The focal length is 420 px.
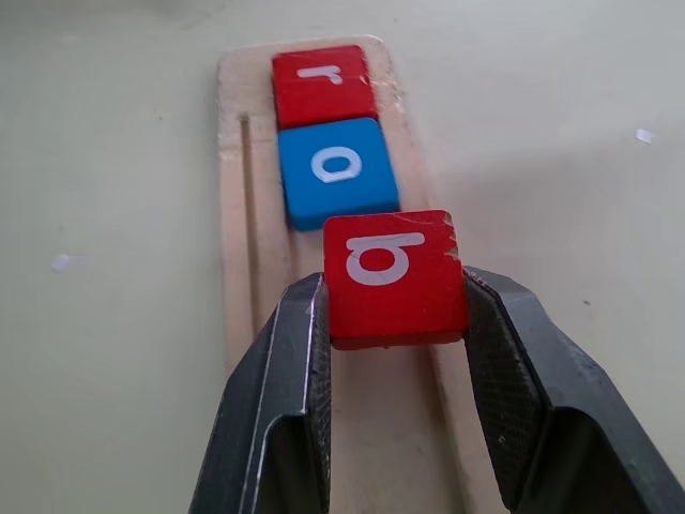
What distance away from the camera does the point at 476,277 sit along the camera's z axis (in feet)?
0.293

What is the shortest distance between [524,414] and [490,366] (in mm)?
13

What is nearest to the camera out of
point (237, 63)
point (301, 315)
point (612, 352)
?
point (301, 315)

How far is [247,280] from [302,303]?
4.0 cm

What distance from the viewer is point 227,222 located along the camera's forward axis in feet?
0.403

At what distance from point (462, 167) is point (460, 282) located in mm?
56

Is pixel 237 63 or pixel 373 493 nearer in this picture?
pixel 373 493

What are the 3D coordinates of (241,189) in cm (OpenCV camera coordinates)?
(-2.9, -2.0, 12.8)

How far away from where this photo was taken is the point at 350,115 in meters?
0.137

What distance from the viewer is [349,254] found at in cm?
10.1

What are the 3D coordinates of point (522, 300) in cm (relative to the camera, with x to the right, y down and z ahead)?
(3.3, 0.8, 7.5)

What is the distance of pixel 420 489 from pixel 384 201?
7.4 cm

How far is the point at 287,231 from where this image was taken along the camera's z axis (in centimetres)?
12.3

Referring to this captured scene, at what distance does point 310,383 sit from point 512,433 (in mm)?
33

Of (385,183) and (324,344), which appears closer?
(324,344)

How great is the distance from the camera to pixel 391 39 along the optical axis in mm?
163

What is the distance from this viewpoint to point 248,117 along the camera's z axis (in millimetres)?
142

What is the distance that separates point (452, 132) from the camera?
0.469 feet

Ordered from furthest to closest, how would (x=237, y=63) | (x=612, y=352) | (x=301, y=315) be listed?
(x=237, y=63) → (x=612, y=352) → (x=301, y=315)

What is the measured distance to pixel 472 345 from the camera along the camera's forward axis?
8.7 centimetres

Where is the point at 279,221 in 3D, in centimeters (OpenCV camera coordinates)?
(-1.7, -1.0, 12.4)

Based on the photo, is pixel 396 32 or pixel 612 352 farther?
pixel 396 32
